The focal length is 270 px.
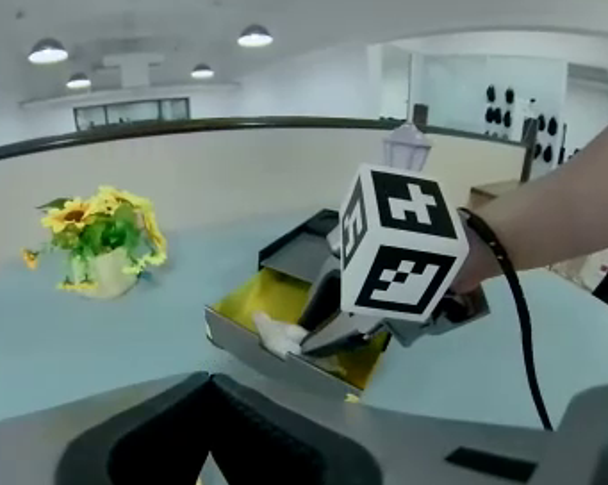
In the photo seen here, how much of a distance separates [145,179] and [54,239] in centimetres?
28.8

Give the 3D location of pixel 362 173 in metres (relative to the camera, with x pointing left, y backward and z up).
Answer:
(-0.043, -0.198, 0.048)

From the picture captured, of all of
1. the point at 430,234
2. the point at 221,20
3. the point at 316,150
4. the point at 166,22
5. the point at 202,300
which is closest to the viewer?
the point at 430,234

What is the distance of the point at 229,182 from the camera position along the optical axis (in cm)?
66.4

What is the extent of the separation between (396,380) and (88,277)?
1.448 ft

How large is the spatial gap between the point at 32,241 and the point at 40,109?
7.33 meters

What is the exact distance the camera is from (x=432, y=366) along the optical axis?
0.36 metres

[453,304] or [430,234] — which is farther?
[453,304]

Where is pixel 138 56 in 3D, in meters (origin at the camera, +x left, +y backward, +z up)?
(3.240, -4.355, 4.162)

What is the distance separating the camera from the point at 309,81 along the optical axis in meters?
4.93

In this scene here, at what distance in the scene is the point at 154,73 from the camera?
490.8cm

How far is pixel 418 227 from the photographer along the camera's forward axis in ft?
0.56

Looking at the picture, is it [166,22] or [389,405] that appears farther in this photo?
[166,22]

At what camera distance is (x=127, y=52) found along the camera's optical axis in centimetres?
422.7

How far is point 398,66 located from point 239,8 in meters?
3.13

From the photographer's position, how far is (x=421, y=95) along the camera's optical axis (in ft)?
16.95

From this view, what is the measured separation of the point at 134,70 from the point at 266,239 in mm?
6389

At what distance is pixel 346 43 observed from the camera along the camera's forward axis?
4202 millimetres

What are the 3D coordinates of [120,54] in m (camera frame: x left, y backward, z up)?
(3.551, -4.109, 4.159)

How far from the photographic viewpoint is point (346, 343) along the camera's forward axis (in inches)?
9.79

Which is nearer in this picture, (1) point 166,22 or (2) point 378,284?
(2) point 378,284

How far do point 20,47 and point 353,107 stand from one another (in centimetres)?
629.6

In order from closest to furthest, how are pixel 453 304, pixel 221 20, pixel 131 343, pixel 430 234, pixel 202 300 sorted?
pixel 430 234
pixel 453 304
pixel 131 343
pixel 202 300
pixel 221 20
